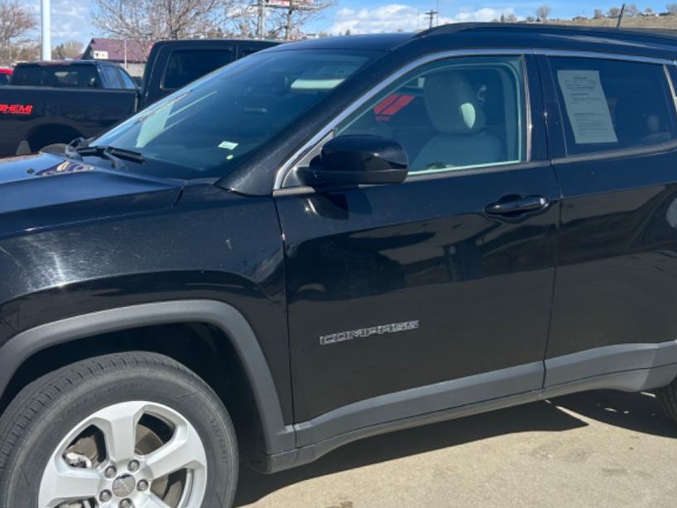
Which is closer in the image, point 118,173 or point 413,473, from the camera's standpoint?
point 118,173

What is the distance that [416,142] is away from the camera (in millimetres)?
3316

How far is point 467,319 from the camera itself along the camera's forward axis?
3.28 meters

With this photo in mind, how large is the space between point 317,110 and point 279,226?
0.52 metres

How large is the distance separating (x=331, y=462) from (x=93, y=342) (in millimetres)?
1534

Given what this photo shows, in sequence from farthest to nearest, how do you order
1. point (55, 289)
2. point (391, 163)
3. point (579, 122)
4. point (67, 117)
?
point (67, 117) → point (579, 122) → point (391, 163) → point (55, 289)

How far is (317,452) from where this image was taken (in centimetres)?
309

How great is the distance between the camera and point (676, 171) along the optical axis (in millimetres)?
3856

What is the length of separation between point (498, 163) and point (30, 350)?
192 cm

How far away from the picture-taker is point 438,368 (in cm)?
327

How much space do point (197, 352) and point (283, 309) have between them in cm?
37

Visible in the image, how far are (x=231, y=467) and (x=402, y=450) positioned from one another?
1327 millimetres

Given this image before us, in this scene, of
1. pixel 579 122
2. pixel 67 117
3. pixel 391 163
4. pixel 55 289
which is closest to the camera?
pixel 55 289

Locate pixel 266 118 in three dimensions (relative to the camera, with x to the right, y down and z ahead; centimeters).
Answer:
(-28, -53, 332)

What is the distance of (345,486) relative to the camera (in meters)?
3.67

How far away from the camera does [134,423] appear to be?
2.66 metres

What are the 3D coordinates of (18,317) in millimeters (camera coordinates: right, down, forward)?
(-913, 181, 2418)

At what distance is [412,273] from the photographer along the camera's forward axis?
311cm

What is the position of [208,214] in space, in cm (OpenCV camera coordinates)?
(-42, -13, 277)

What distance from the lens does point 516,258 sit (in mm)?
3361

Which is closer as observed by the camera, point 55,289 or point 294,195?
point 55,289

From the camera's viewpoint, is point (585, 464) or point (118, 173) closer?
point (118, 173)

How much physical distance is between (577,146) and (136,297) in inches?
78.6
